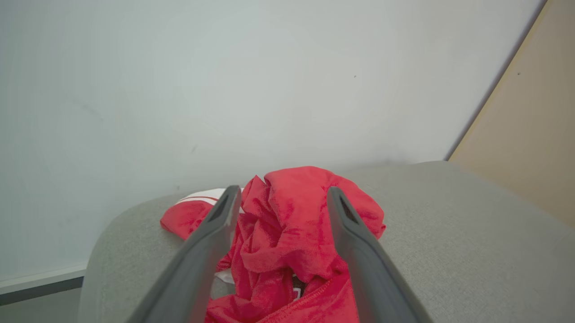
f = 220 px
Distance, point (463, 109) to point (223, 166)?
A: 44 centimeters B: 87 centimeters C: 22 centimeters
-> B
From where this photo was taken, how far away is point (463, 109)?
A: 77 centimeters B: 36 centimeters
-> A
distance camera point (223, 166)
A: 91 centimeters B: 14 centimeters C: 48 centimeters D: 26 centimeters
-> C
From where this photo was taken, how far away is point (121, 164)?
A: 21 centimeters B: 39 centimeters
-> B
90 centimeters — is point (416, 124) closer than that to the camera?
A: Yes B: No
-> A
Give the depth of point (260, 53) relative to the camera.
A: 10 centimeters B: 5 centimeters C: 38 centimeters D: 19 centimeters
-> C
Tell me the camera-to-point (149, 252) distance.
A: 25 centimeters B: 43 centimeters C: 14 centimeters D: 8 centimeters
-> A
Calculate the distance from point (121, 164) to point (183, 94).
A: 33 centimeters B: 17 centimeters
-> B
